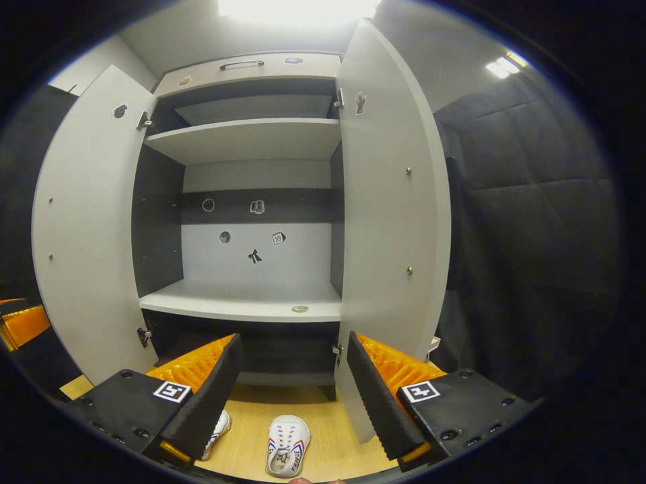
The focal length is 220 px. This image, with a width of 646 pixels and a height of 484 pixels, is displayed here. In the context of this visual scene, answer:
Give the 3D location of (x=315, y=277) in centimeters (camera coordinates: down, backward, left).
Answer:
(13.0, -67.1, 2.3)

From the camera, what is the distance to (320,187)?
2.143 feet

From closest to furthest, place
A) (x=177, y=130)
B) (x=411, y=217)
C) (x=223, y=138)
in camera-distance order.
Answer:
1. (x=411, y=217)
2. (x=177, y=130)
3. (x=223, y=138)

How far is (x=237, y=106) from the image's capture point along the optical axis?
0.48 metres

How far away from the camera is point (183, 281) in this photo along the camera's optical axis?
0.57 meters

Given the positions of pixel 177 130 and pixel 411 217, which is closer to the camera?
pixel 411 217

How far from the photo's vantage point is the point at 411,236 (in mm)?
168

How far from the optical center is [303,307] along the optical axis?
0.42 m

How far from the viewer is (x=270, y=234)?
641mm

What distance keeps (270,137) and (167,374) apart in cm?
54.2

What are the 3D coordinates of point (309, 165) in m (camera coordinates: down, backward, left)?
(-0.278, -0.644, 0.039)

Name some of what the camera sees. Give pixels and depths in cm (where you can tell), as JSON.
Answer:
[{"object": "white shoe cabinet", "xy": [241, 142], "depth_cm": 46.5}, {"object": "handle", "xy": [245, 65]}]

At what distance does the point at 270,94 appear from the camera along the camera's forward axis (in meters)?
0.44

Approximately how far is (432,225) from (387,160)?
0.11 m

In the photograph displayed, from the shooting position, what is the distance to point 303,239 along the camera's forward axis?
2.156 ft

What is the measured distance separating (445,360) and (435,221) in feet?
3.63

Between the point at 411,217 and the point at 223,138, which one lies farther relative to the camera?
the point at 223,138

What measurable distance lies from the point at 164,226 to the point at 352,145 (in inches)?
21.43
